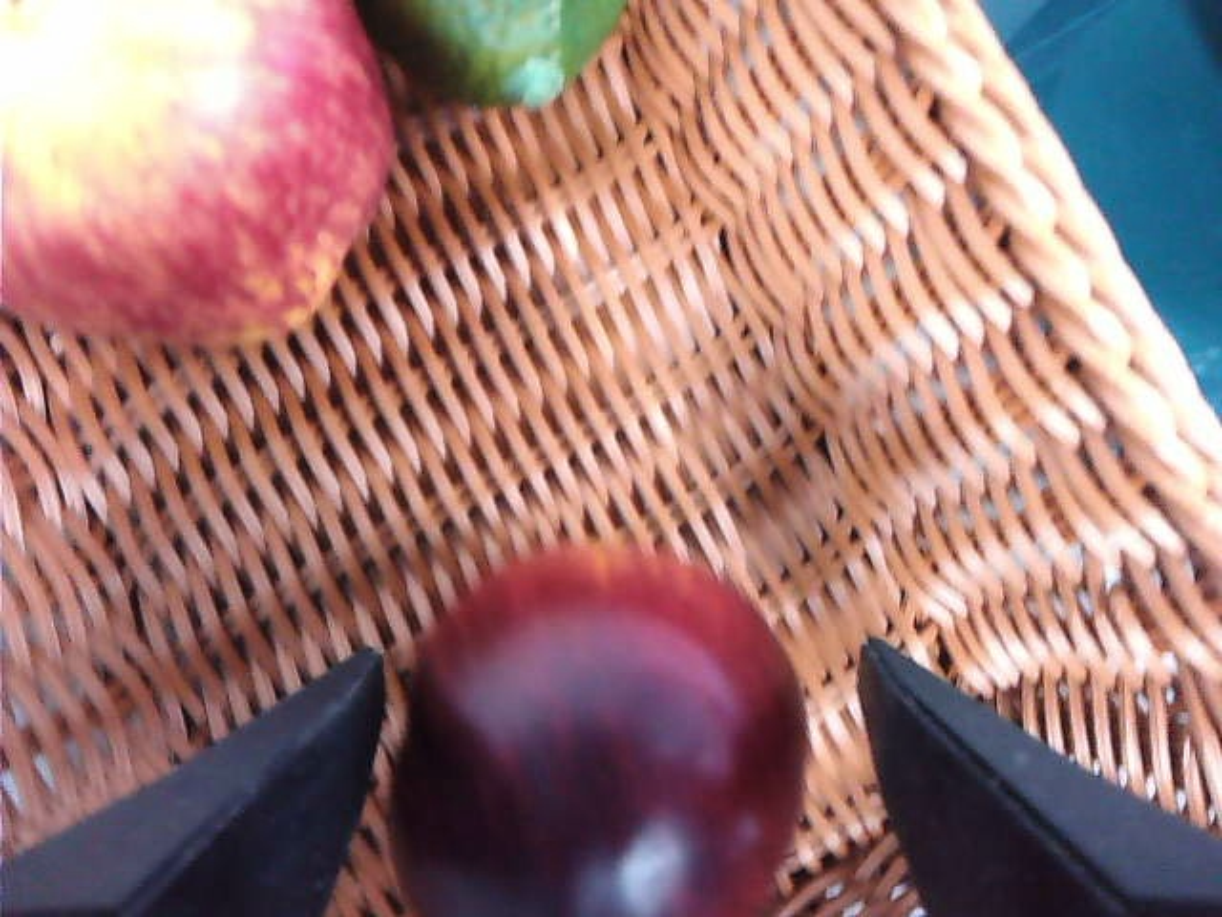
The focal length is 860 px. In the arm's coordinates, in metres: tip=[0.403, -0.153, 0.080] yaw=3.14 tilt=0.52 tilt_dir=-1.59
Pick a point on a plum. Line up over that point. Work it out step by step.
Plum: pixel (596, 738)
Going straight down, the gripper lands at: (632, 668)
Gap right in the picture ≈ -0.005 m
Gap up in the picture ≈ -0.007 m
Picture right, in the arm's axes = (cos(yaw), sin(yaw)) = (cos(3.14), sin(3.14)) = (-1.000, 0.002)
Picture up, in the arm's axes = (-sin(yaw), cos(yaw)) = (-0.002, -1.000)
Move = gap right × picture right + gap up × picture up = -0.005 × (-1.000, 0.002) + (-0.007) × (-0.002, -1.000) = (0.005, 0.007) m
Target = tip + move = (0.403, -0.153) + (0.005, 0.007) = (0.408, -0.146) m
Length of the move = √(0.005² + 0.007²) = 0.009 m
Lined up before moving (within 0.02 m)? 0.009 < 0.02, so yes
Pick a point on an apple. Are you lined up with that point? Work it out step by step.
Apple: pixel (182, 163)
Going straight down, the gripper lands at: (632, 668)
Gap right in the picture ≈ -0.056 m
Gap up in the picture ≈ 0.063 m
Picture right, in the arm's axes = (cos(yaw), sin(yaw)) = (cos(3.14), sin(3.14)) = (-1.000, 0.002)
Picture up, in the arm's axes = (-sin(yaw), cos(yaw)) = (-0.002, -1.000)
Move = gap right × picture right + gap up × picture up = -0.056 × (-1.000, 0.002) + 0.063 × (-0.002, -1.000) = (0.056, -0.063) m
Target = tip + move = (0.403, -0.153) + (0.056, -0.063) = (0.459, -0.216) m
Length of the move = √(0.056² + (-0.063)²) = 0.084 m
Lined up (within 0.02 m)? 0.084 ≥ 0.02, so no
